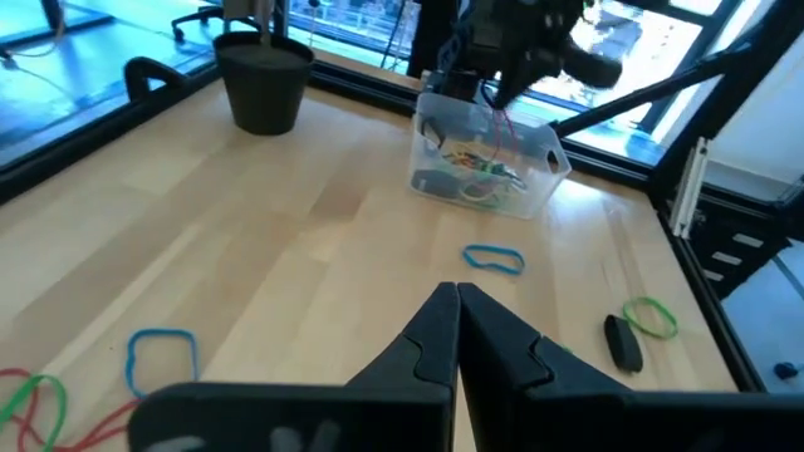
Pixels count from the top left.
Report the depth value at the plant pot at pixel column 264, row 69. 46.9 cm
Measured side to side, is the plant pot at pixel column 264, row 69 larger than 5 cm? yes
